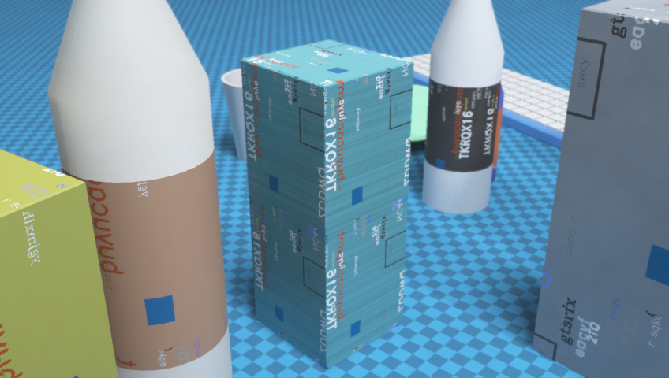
Guess how far the box located at (328, 193) is from the lens. Give it in cm.
Answer:
38.9
Guess how far the point at (648, 213) is from the lens. Give it in cm.
Answer:
37.1
Guess how far the point at (64, 195) is from the lens. Give it in cm.
Answer:
27.7
Guess how far the point at (348, 34) is from the lens. Give it in cm.
Answer:
123.1
Guess how far the point at (411, 55) is from the lens. Give it in cm.
Answer:
110.4
